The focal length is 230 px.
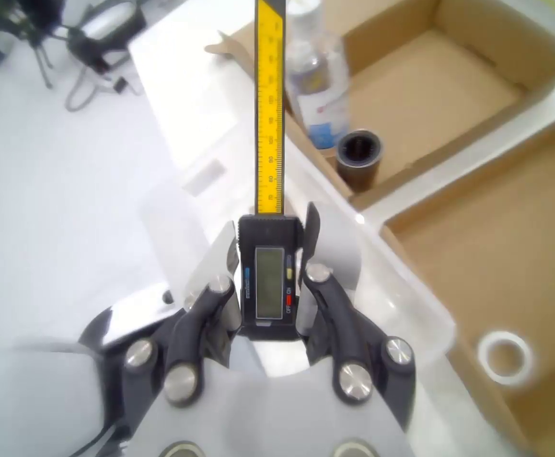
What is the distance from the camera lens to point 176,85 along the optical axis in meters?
0.488

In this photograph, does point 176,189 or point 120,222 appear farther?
point 120,222

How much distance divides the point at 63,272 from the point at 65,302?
0.665 ft

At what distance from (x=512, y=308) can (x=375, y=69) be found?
0.374 metres

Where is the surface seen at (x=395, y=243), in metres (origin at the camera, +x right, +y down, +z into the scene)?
(0.109, 0.014, 0.217)

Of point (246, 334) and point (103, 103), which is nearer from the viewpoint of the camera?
point (246, 334)

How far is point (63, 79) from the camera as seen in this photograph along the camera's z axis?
7.281 ft

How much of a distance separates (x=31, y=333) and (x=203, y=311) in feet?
6.808

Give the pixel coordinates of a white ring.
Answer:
[505, 358]

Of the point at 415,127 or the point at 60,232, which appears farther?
the point at 60,232

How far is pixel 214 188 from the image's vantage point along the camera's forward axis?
33.4 cm

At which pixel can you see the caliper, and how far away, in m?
[269,103], 0.110 m

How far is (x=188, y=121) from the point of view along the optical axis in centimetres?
44.2

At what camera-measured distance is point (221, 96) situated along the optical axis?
43.5cm

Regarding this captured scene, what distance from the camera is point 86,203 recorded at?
1.515 m

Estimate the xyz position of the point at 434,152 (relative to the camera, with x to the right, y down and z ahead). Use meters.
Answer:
(0.163, -0.079, 0.237)

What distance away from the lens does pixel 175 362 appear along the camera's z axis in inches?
2.42

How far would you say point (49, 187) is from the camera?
169.7 centimetres

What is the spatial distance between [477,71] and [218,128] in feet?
1.353
